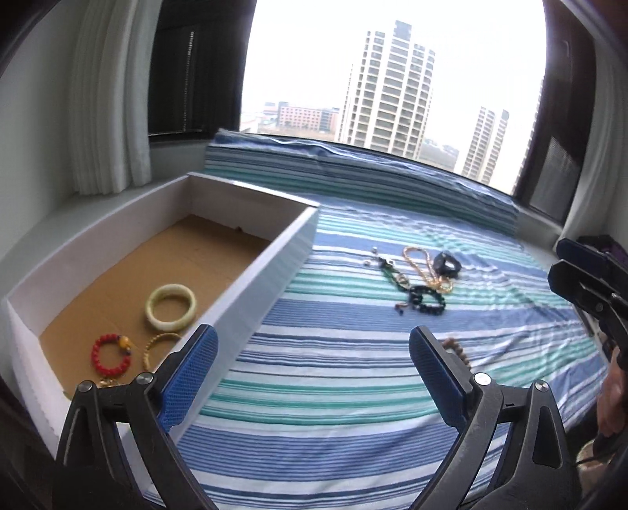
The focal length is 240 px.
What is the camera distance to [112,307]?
275 millimetres

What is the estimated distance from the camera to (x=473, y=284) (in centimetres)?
45.9

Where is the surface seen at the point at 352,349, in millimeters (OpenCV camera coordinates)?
(54, 120, 306)

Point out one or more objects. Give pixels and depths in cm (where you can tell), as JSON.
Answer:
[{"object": "striped blue-green cloth", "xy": [353, 392], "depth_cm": 25.5}, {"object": "red bead bracelet", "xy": [110, 355]}, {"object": "gold chain", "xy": [422, 265]}, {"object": "pale green bangle", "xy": [171, 306]}, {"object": "folded striped roll", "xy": [373, 177], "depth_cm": 69.4}, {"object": "thin gold bracelet", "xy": [157, 345]}]

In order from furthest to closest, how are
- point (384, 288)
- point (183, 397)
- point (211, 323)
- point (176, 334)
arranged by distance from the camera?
point (384, 288), point (176, 334), point (211, 323), point (183, 397)

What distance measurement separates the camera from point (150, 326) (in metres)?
0.271

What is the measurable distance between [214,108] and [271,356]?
2.698ft

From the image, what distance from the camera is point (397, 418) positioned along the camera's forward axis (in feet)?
0.749

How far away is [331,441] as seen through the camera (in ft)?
0.666

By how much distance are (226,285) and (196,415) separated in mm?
206

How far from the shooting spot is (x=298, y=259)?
39.4cm

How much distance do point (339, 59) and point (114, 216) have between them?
825mm

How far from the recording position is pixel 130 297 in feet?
0.981

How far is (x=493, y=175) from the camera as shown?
0.861 metres

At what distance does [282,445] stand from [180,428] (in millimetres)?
106

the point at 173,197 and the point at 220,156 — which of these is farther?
the point at 220,156

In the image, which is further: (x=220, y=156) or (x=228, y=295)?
(x=220, y=156)

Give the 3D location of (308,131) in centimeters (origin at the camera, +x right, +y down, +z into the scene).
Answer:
(-1.2, -46.2, 78.6)
